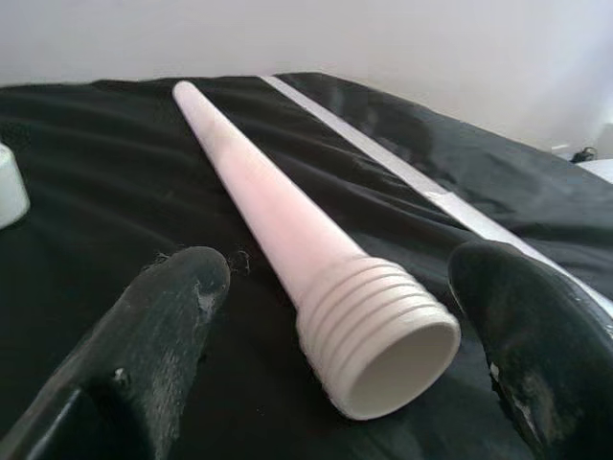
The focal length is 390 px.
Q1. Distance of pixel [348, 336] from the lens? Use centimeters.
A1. 12.4 centimeters

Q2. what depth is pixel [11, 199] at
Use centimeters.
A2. 22.9 centimeters

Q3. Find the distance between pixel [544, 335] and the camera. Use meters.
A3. 0.067 meters

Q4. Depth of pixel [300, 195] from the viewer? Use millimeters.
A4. 209 millimeters

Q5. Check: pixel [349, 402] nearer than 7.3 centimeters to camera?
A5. Nope

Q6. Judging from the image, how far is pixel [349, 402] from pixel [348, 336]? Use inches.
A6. 0.8 inches

